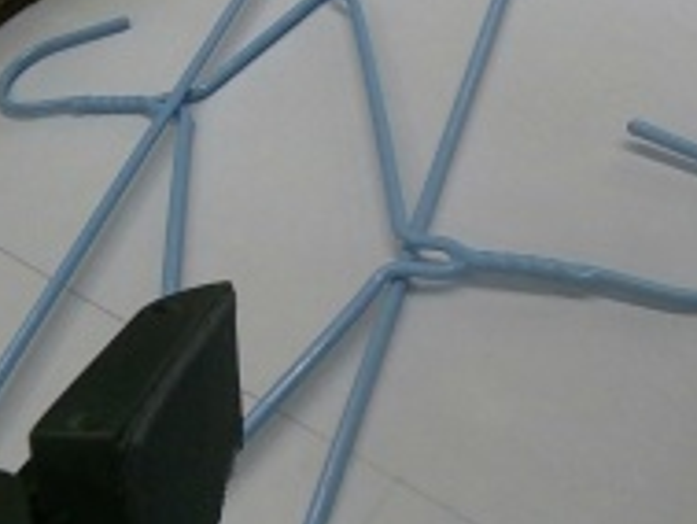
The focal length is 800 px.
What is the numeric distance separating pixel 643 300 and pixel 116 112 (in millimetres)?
206

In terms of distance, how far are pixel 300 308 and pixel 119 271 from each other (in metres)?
0.064

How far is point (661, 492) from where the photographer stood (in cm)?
16.0

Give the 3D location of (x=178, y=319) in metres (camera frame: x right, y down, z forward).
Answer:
(-0.019, 0.007, 0.093)

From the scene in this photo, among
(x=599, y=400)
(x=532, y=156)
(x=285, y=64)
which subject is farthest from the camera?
(x=285, y=64)

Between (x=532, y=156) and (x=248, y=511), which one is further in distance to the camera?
(x=532, y=156)

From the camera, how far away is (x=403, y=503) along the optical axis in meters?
0.175

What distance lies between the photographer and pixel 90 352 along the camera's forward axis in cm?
23.1

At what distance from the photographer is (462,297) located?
208mm

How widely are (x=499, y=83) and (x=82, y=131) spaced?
0.153 m

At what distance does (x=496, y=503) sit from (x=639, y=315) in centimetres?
5.9

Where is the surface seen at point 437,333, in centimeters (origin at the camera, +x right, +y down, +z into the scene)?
(2.3, 1.8, 20.2)

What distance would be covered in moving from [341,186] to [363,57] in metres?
0.061

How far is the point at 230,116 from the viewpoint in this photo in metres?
0.287

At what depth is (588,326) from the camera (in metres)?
0.191

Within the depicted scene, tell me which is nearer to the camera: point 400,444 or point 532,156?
point 400,444

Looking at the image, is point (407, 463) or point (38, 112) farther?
point (38, 112)

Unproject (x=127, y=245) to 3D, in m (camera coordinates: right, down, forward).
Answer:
(-0.068, -0.005, 0.256)

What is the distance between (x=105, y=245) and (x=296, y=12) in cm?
12.0

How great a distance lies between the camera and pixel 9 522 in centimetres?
6.5

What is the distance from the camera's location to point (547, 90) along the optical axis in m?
0.251

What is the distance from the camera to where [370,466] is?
0.183 m

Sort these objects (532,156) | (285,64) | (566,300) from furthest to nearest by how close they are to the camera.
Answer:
(285,64)
(532,156)
(566,300)
